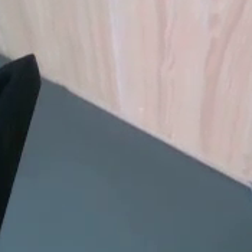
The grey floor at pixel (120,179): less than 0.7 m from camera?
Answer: Nope.
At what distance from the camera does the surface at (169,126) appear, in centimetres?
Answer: Approximately 111.1 cm.
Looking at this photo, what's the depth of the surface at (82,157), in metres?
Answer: Approximately 1.229 m.
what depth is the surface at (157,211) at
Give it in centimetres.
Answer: Approximately 113.1 cm.
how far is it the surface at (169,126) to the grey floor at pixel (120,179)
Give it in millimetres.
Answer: Approximately 188 mm.
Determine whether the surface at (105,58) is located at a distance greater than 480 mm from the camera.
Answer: Yep.
